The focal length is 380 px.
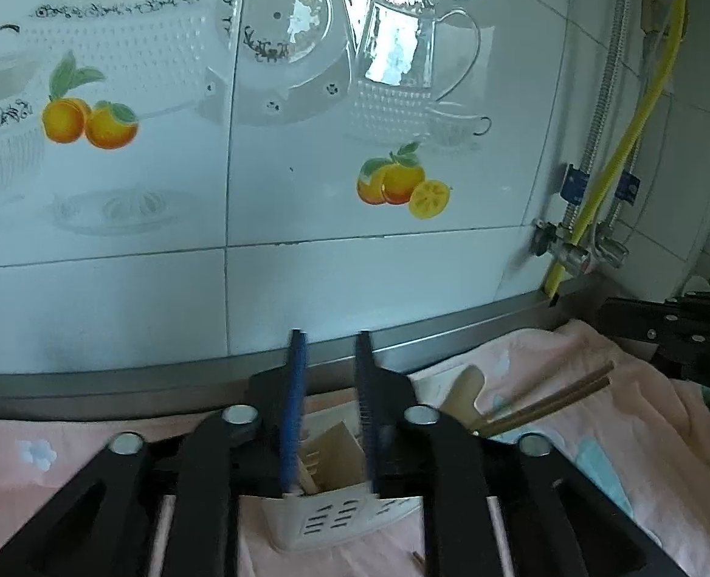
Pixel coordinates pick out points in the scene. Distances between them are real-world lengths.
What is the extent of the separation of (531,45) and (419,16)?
0.462 ft

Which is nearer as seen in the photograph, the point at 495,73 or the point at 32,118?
the point at 32,118

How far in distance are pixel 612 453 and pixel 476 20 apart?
537 mm

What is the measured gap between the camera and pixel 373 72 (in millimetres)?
233

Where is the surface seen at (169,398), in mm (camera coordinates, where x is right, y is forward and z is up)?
(-153, 279, -96)

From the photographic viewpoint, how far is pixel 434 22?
22.7 cm

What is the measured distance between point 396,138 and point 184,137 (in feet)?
0.513

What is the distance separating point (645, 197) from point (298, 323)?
0.612 metres

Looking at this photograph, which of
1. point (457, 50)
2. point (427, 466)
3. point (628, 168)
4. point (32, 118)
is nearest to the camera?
point (427, 466)

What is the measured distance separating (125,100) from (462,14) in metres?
0.258

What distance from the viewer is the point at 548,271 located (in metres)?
0.501

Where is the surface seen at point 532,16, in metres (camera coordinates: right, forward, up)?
(0.177, 0.257, 0.251)

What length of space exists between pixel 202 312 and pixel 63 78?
201mm

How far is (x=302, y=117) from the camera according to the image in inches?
9.02

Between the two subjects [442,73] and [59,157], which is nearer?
[59,157]

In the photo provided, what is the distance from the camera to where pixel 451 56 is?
25.0 centimetres

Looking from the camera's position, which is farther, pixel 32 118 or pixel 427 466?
pixel 32 118

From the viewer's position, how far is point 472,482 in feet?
0.208

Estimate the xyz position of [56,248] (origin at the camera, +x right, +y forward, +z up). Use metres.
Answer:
(-0.202, 0.195, 0.021)

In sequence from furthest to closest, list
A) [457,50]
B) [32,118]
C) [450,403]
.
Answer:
[450,403], [457,50], [32,118]

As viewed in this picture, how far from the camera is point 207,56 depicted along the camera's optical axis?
17.9cm

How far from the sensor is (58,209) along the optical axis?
182 mm

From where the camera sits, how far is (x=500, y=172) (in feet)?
1.133
